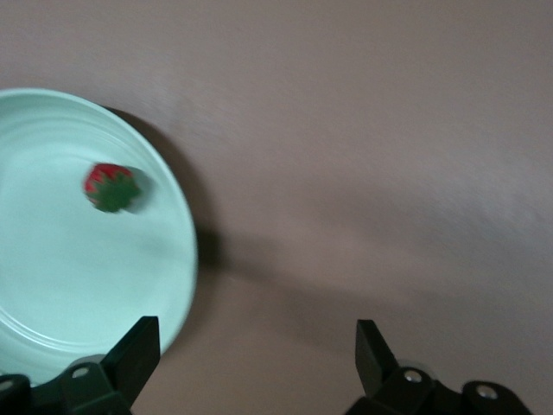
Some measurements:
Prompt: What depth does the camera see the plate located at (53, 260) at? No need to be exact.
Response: Roughly 9 inches.

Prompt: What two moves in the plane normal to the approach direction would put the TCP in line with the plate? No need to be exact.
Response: Left 6 inches; up 1 inch.

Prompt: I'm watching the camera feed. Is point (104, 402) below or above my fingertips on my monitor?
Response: In the picture, point (104, 402) is below the fingertips.

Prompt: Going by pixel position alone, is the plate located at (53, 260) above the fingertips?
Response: Yes.

